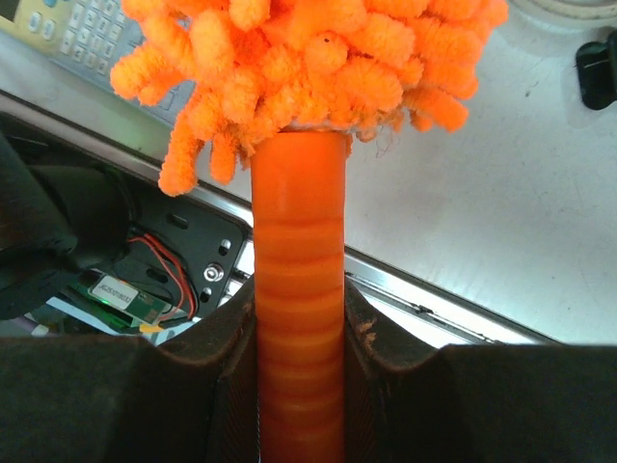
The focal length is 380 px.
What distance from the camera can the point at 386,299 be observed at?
9.74 inches

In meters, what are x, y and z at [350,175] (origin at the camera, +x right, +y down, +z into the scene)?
(0.027, -0.037, 0.236)

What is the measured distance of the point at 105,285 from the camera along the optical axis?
0.841 feet

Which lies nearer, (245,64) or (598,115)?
(245,64)

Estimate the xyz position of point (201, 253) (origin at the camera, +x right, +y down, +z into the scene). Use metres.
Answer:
(-0.068, 0.011, 0.247)

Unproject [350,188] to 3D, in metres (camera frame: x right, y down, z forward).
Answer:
(0.027, -0.029, 0.238)

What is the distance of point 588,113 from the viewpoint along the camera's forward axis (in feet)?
0.704

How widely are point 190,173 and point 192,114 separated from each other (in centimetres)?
1.6

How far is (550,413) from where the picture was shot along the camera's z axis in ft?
0.103

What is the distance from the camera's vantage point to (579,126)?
21.6 centimetres

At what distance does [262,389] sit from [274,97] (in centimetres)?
7.0

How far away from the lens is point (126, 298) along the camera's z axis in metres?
0.251

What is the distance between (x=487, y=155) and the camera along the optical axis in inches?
8.85

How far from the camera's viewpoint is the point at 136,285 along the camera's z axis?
25.5 cm

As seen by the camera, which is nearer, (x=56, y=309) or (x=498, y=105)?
(x=498, y=105)

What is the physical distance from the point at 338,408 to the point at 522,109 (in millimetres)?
204

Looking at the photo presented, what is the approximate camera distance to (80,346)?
3.3 cm

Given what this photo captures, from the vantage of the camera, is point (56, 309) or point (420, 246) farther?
point (56, 309)

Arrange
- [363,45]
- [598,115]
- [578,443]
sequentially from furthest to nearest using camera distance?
[598,115] > [363,45] > [578,443]

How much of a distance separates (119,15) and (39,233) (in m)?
0.151

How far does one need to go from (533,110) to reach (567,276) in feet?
0.332

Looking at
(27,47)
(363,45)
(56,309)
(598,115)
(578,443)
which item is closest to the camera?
(578,443)

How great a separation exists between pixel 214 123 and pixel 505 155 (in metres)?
0.200
